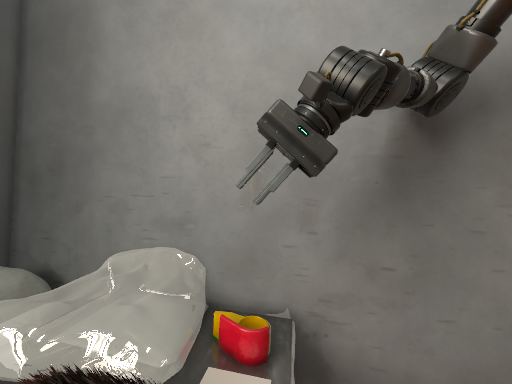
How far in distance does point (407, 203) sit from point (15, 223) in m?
1.352

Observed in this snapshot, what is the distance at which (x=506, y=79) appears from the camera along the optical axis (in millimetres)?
517

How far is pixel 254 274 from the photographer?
24.75 inches

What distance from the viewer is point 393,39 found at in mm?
567

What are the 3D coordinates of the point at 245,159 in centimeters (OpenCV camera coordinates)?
(-3.2, -9.9, 64.0)

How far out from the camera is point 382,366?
0.559 m

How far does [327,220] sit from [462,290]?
1.196 feet

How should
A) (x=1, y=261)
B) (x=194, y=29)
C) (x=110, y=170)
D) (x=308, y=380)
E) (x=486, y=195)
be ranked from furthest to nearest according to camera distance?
(x=1, y=261), (x=110, y=170), (x=194, y=29), (x=308, y=380), (x=486, y=195)

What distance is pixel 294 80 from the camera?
0.615 metres

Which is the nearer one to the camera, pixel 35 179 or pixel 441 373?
pixel 441 373

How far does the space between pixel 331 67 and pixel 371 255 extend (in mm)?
492

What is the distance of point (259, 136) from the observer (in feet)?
2.075

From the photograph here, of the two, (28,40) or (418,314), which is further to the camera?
(28,40)

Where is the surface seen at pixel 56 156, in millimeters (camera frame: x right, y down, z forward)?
(-737, -131, 776)

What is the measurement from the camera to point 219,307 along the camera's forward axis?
64.8 cm

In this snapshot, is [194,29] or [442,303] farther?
[194,29]

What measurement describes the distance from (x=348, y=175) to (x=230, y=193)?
0.345 meters

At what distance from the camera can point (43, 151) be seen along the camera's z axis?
0.788m

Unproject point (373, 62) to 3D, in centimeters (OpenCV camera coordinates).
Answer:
(14.9, -16.4, 26.6)

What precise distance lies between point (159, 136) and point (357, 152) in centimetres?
61.6

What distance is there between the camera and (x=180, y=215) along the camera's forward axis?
26.67 inches

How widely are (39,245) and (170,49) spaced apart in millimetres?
857

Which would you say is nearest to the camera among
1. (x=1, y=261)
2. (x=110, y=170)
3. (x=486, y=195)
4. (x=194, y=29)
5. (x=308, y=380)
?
(x=486, y=195)
